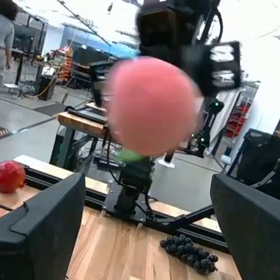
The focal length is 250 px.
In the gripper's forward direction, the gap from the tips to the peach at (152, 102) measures 78 mm.
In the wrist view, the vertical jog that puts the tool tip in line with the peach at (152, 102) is 21 mm up.
